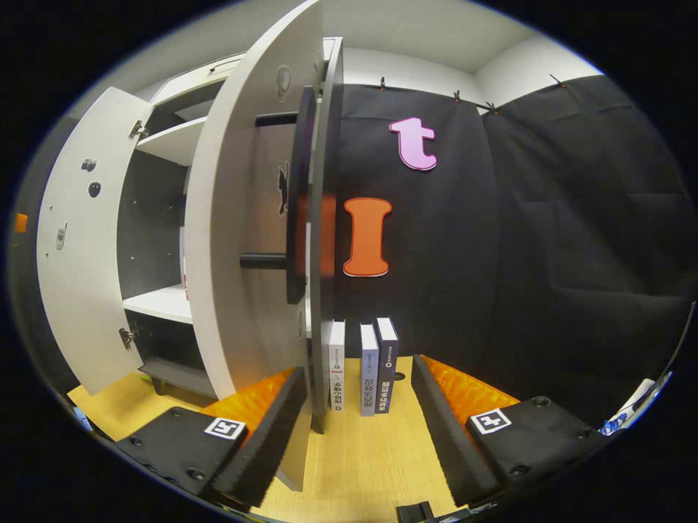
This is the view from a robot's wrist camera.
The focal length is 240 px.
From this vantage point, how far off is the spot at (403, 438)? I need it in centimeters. 35.9
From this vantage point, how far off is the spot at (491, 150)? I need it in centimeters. 72.7
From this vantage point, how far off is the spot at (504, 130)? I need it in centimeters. 65.2
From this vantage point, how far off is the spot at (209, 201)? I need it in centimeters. 7.9
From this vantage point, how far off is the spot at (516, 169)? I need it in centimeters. 64.9
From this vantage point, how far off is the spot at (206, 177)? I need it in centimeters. 7.7
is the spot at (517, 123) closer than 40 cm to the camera No.
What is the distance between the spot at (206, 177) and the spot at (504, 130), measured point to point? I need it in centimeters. 109.2
